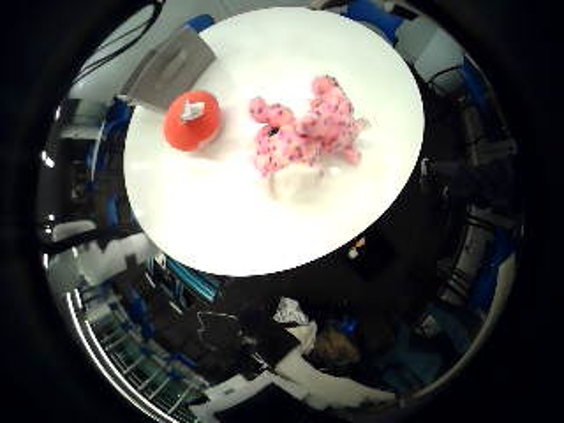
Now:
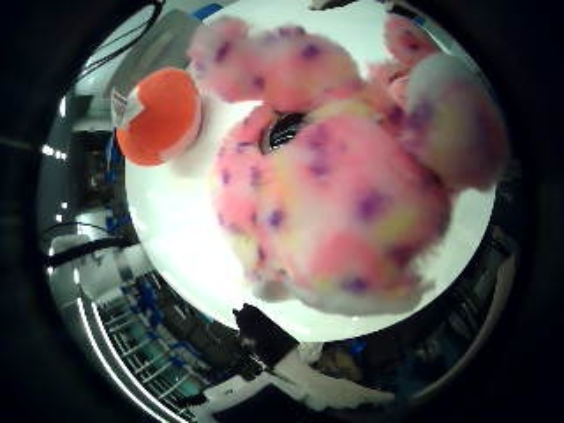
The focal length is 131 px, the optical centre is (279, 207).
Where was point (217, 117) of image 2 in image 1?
[231, 125]
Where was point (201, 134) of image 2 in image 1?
[220, 135]
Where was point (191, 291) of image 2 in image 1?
[201, 252]
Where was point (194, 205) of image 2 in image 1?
[214, 177]
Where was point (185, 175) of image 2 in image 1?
[207, 160]
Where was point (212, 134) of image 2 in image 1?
[226, 136]
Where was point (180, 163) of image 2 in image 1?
[200, 155]
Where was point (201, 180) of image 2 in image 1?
[221, 161]
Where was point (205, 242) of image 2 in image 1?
[221, 200]
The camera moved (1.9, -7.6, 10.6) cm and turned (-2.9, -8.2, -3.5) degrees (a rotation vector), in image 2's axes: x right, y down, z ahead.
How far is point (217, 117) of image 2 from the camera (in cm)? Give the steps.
In image 1: (231, 125)
Lens distortion: too large to triangulate
Estimated depth ≈ 12.3 cm
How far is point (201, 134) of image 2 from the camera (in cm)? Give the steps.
In image 1: (220, 135)
Lens distortion: too large to triangulate
Estimated depth ≈ 13.5 cm
